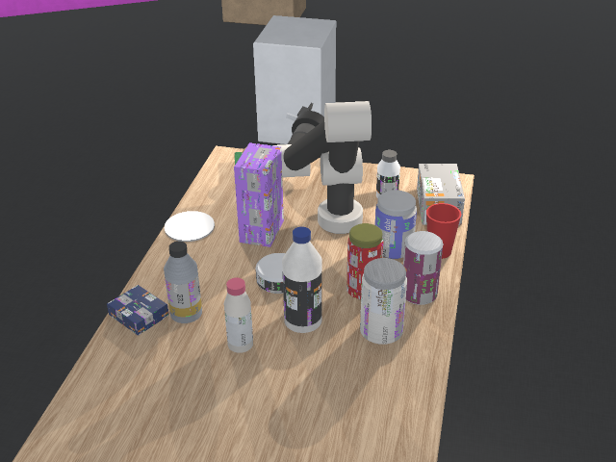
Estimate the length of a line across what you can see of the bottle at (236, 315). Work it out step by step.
Real size ≈ 4.1 cm
Opposite edges: (225, 316), (250, 314)
Size in pixels = √((250 − 225)² + (316 − 314)²) = 25 px
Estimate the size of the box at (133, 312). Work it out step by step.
Real size ≈ 7.6 cm
Opposite edges: (119, 322), (155, 297)
Size in pixels = √((155 − 119)² + (322 − 297)²) = 44 px
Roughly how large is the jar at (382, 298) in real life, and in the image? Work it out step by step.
Real size ≈ 14.7 cm
Opposite edges: (380, 344), (385, 258)
Size in pixels = √((385 − 380)² + (344 − 258)²) = 86 px
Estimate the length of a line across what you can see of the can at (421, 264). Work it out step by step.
Real size ≈ 13.3 cm
Opposite edges: (419, 304), (424, 231)
Size in pixels = √((424 − 419)² + (304 − 231)²) = 73 px
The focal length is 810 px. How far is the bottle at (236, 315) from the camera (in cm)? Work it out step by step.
Distance = focal length × real size ÷ size in pixels = 810 × 4.1 ÷ 25 = 132.8 cm
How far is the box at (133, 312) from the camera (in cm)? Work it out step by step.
Distance = focal length × real size ÷ size in pixels = 810 × 7.6 ÷ 44 = 139.9 cm
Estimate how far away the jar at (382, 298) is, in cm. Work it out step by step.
Distance = focal length × real size ÷ size in pixels = 810 × 14.7 ÷ 86 = 138.5 cm
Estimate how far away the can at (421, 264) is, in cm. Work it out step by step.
Distance = focal length × real size ÷ size in pixels = 810 × 13.3 ÷ 73 = 147.6 cm
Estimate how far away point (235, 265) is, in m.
1.558
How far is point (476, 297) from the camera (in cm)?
255.6
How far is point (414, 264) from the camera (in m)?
1.407
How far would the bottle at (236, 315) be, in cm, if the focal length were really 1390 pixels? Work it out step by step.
Distance = focal length × real size ÷ size in pixels = 1390 × 4.1 ÷ 25 = 228.0 cm
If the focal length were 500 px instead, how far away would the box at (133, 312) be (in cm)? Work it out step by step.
Distance = focal length × real size ÷ size in pixels = 500 × 7.6 ÷ 44 = 86.4 cm
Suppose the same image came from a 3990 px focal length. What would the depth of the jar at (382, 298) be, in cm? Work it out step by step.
Distance = focal length × real size ÷ size in pixels = 3990 × 14.7 ÷ 86 = 682.0 cm
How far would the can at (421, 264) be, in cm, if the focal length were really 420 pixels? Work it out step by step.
Distance = focal length × real size ÷ size in pixels = 420 × 13.3 ÷ 73 = 76.5 cm
